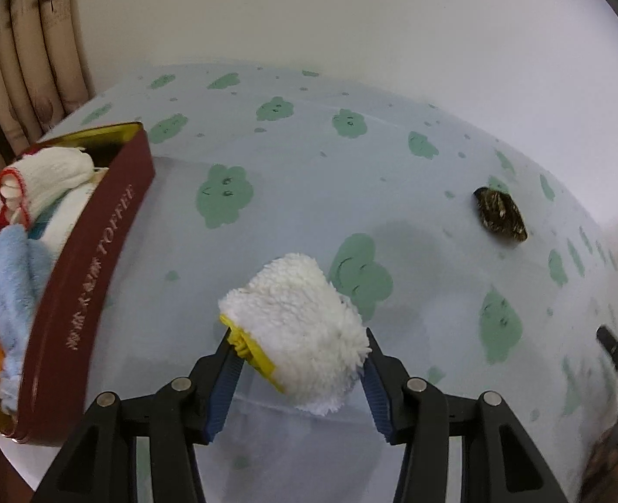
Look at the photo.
Prompt: depth from camera for the full toffee tin at 85,291
Response: 112 millimetres

Prompt: depth from camera for the white plush at 299,334
Response: 93 millimetres

Prompt: depth from camera for pixel 493,91
Response: 315 millimetres

Prompt: depth from camera for pixel 106,79
Response: 427 millimetres

Prompt: depth from camera for pixel 77,272
Response: 104 millimetres

Prompt: depth from camera for pixel 94,268
Response: 122 millimetres

Prompt: How far into the scene is pixel 412,180, counting from the camera?
Response: 250 millimetres

Prompt: is the camera less than 80 millimetres away from pixel 160,342
(yes/no)
Response: no

